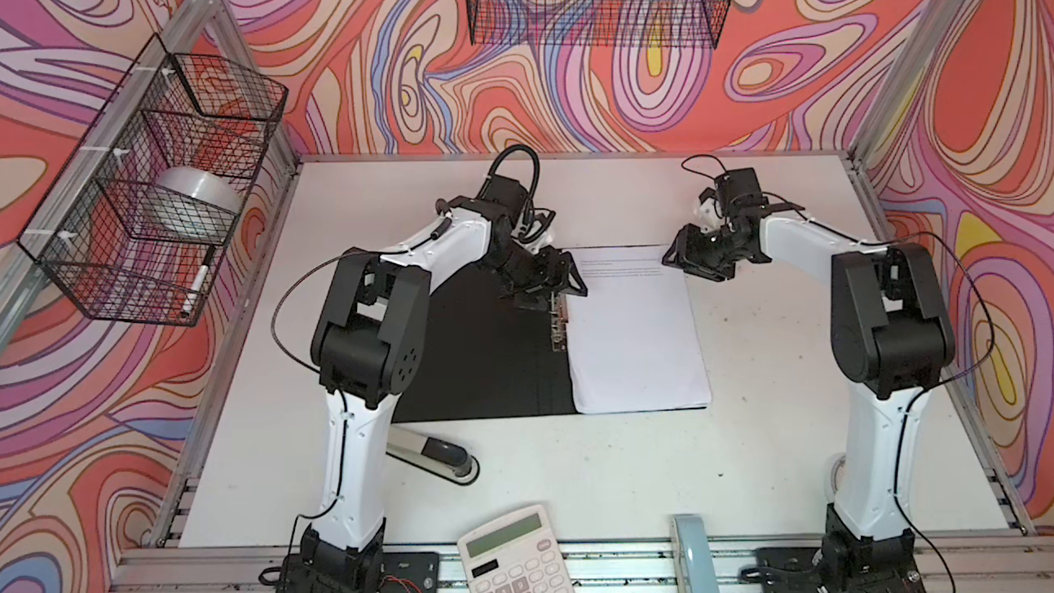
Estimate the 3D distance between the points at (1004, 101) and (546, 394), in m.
0.807
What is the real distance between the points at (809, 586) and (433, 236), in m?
0.634
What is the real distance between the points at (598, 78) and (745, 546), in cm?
80.8
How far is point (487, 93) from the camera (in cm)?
116.0
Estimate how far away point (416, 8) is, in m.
1.026
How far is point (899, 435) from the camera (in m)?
0.598
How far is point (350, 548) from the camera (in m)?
0.633
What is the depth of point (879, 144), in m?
1.226
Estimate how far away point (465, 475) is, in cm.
82.7
